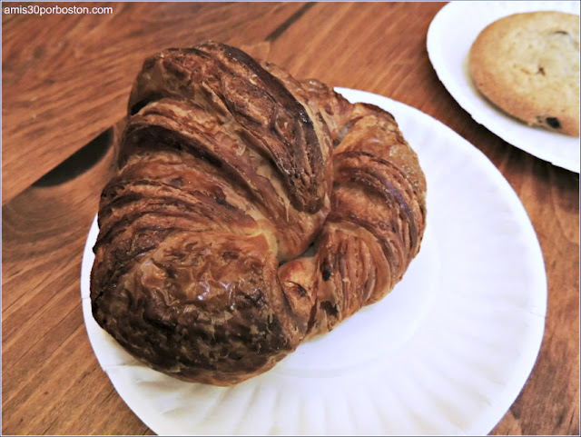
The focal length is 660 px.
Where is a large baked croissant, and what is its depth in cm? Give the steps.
Location: (246, 213)
Opposite edges: (113, 333), (377, 107)
Size in pixels = √((377 − 113)² + (333 − 107)²) = 348 px
Real size ≈ 11.8 cm
Distance = focal length × real size ÷ size in pixels = 660 × 11.8 ÷ 348 = 22.4 cm
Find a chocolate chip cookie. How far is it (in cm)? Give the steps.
Location: (531, 68)
Opposite edges: (499, 19), (575, 135)
Size in pixels = √((575 − 499)² + (135 − 19)²) = 139 px
Real size ≈ 7.1 cm
Distance = focal length × real size ÷ size in pixels = 660 × 7.1 ÷ 139 = 33.7 cm
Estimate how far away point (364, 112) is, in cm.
26.7
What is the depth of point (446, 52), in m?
0.36
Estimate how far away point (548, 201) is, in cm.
31.0
